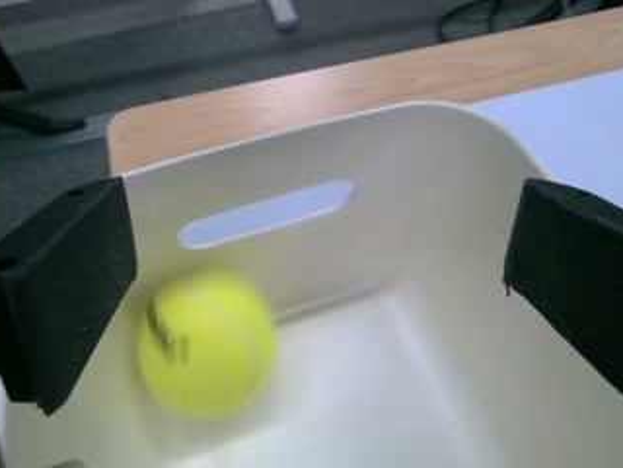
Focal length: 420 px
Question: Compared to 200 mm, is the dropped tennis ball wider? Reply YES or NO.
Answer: NO.

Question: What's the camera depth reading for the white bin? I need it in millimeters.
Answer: 186 mm.

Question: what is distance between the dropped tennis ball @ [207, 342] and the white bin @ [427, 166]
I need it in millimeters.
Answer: 133 mm.

